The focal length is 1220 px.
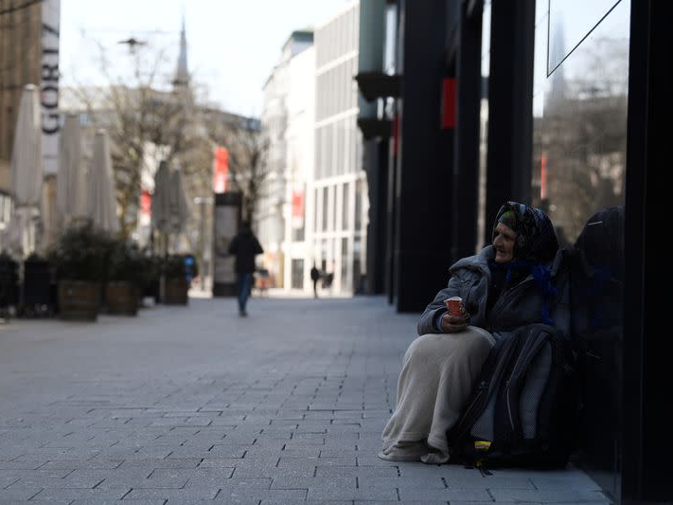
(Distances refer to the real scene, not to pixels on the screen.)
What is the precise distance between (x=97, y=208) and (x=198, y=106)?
938 inches

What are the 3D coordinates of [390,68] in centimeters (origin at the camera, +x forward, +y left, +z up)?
(4139, -182, 620)

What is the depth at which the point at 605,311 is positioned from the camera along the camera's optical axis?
5585 mm

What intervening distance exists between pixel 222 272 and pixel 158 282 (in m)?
11.3

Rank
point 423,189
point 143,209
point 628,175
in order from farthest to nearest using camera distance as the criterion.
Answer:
point 143,209
point 423,189
point 628,175

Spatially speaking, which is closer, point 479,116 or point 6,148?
point 479,116

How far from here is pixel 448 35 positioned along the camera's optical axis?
24451 mm

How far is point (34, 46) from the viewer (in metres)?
45.5

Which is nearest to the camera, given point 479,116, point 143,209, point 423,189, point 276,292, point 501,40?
point 501,40

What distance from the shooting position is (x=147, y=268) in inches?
937

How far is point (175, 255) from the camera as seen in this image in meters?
34.2

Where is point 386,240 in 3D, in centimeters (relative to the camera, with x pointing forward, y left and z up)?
(4567, -187, 46)

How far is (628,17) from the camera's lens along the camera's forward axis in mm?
5210

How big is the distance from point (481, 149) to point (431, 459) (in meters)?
10.9

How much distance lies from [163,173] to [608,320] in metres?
29.3

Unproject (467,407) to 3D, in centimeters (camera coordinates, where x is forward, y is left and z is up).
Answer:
(614, -65, -78)

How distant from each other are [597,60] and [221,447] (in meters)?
2.89

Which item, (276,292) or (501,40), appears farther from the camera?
(276,292)

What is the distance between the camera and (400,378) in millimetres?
6365

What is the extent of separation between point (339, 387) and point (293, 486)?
15.2ft

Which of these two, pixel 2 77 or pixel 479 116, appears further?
pixel 2 77

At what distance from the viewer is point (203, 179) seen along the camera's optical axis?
61837 millimetres

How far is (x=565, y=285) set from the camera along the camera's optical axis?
638cm
